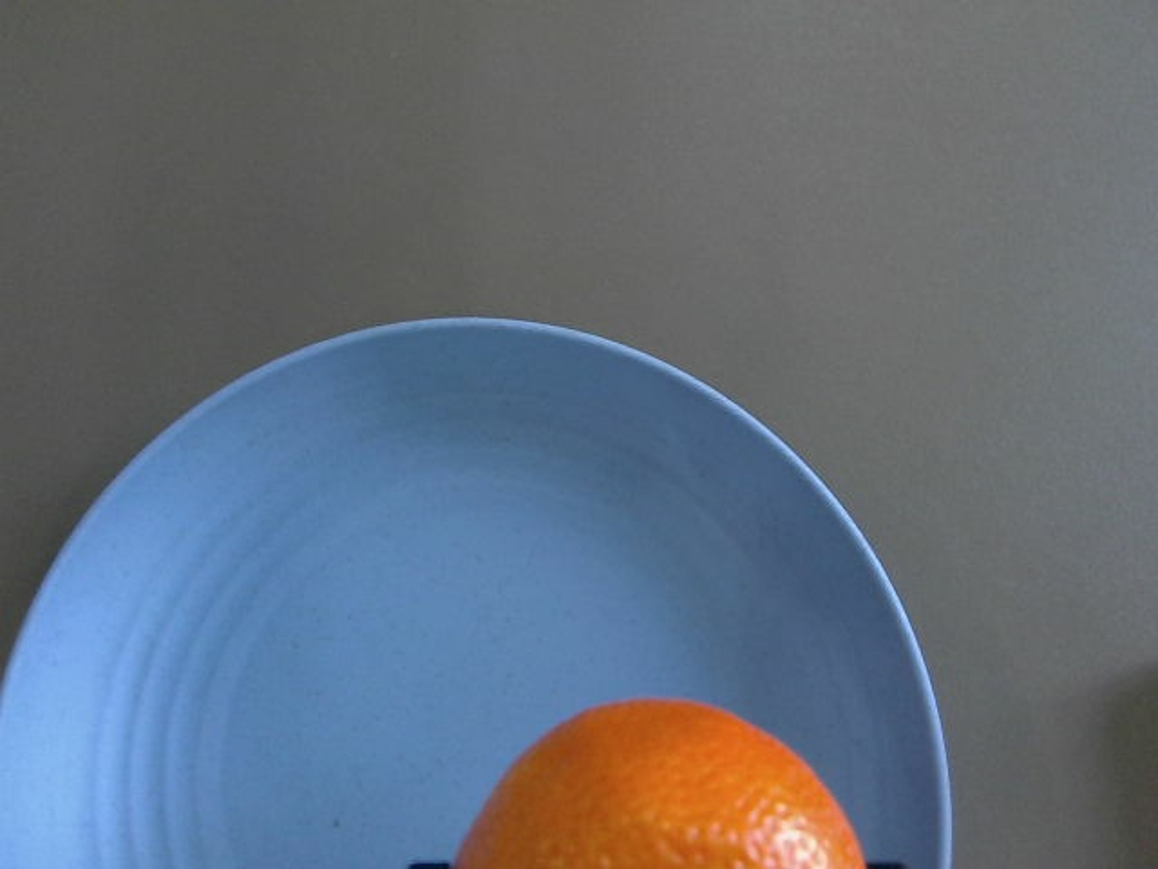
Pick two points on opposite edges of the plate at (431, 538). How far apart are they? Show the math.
Physical size ≈ 21.0 cm
Edge pixels: (38, 595), (893, 592)
Apparent size = √((893 − 38)² + (595 − 592)²) = 855 px
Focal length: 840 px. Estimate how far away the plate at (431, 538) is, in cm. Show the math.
Distance = focal length × physical size / apparent size = 840 × 21.0 / 855 = 20.6 cm
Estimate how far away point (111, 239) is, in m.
0.253
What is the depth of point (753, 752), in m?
0.132
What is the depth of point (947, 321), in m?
0.236
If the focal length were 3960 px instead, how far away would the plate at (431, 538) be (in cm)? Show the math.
Distance = focal length × physical size / apparent size = 3960 × 21.0 / 855 = 97.3 cm
